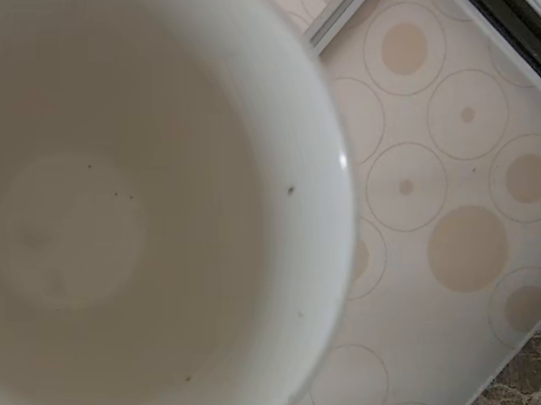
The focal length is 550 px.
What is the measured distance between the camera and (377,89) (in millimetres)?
733

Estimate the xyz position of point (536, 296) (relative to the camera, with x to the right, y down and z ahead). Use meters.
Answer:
(0.336, 0.120, 0.785)

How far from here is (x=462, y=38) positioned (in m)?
0.756

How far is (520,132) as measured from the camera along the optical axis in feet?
2.545

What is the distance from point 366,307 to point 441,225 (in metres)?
0.137

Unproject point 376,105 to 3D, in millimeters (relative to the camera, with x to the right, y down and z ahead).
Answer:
(123, -109, 733)

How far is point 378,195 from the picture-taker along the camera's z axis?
73.6cm

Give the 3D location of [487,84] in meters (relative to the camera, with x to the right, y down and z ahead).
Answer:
(0.260, -0.133, 0.765)

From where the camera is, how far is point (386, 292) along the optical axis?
0.741 m

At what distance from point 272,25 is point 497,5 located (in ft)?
2.346

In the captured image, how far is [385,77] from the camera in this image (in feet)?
2.410

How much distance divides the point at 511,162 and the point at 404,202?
0.144 m

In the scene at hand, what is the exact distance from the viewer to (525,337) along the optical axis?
2.570 feet

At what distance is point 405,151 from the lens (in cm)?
74.3

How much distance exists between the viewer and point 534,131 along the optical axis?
78.0cm
